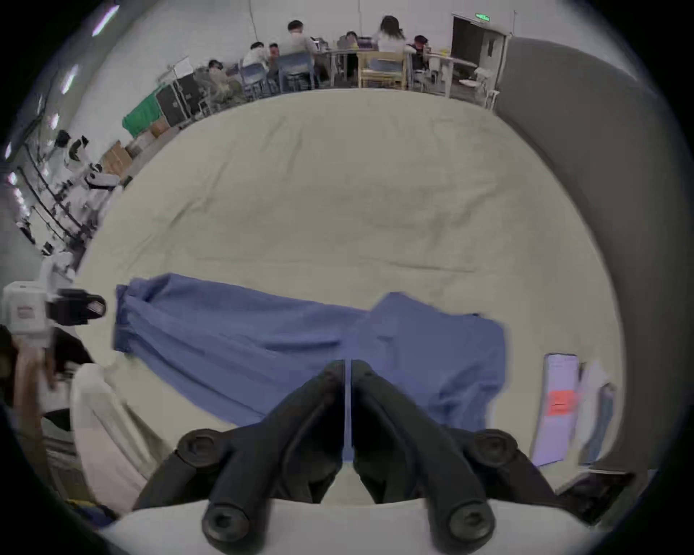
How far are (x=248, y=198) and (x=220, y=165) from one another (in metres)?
0.244

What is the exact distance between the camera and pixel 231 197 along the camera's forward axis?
370 millimetres

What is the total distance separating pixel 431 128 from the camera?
0.475m

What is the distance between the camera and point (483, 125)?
0.523 metres

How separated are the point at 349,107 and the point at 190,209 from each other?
2.076 ft

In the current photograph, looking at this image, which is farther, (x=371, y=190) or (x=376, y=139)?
(x=376, y=139)

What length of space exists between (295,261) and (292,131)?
0.479 meters

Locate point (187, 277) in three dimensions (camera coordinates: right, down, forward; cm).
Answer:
(-26.4, -0.1, 27.4)

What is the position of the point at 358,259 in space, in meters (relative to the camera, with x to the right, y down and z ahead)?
(0.015, -0.025, 0.275)

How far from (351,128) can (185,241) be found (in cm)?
50.4

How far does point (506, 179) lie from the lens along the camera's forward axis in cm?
35.2

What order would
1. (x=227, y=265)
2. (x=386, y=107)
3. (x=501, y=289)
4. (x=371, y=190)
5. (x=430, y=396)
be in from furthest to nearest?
(x=386, y=107) > (x=371, y=190) > (x=227, y=265) > (x=501, y=289) > (x=430, y=396)

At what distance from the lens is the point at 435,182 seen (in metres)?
0.346

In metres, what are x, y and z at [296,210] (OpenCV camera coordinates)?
(-0.085, -0.113, 0.329)

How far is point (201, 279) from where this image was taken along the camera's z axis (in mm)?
275

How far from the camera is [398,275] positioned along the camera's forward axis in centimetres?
25.9

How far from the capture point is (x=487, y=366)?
0.193 metres

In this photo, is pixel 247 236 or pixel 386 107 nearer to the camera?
pixel 247 236

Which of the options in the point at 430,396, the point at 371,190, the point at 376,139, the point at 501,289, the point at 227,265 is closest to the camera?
the point at 430,396

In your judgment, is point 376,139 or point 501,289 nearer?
point 501,289

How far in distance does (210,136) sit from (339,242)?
882mm

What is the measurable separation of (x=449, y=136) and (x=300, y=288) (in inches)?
22.77

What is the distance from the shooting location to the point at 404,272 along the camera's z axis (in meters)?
0.260
